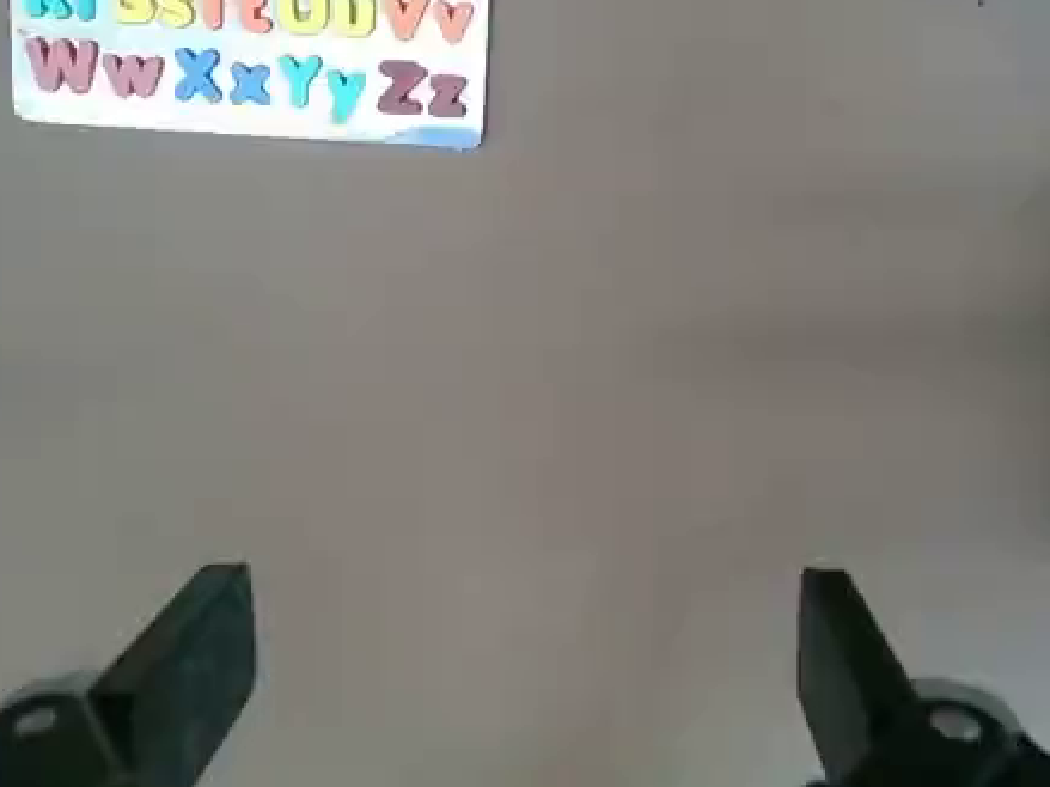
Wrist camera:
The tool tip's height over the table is 0.45 m.
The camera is 0.59 m above the table.
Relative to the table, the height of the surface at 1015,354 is 0.00 m.
